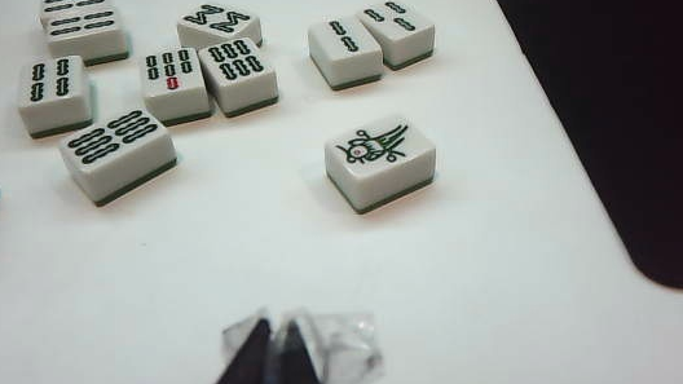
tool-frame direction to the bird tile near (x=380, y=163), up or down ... down
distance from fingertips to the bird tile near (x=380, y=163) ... 169 mm
